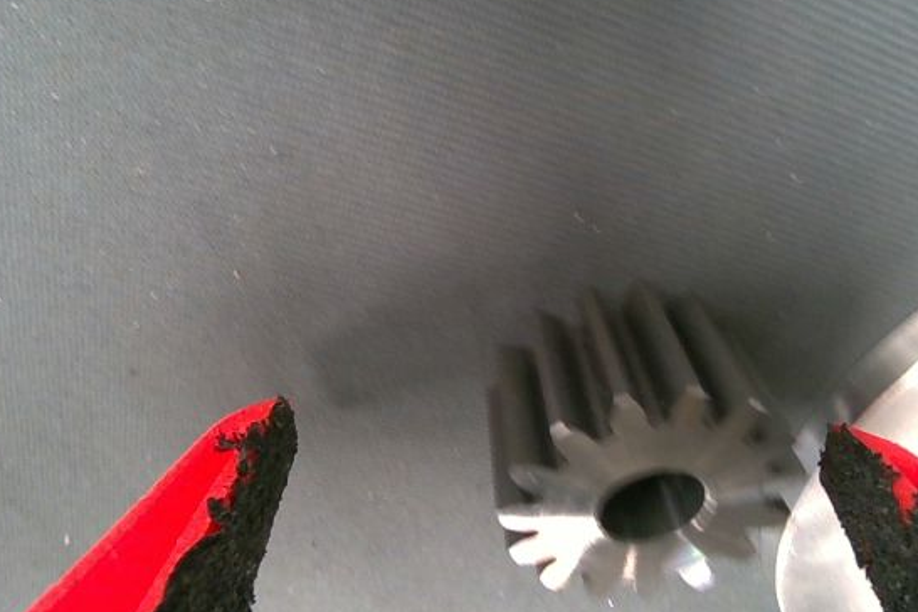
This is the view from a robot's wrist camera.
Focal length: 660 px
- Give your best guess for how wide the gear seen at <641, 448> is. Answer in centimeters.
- The estimated width of the gear seen at <641, 448> is 3.8 cm.
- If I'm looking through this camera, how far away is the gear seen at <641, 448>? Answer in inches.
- The gear seen at <641, 448> has a depth from the camera of 3.1 in.
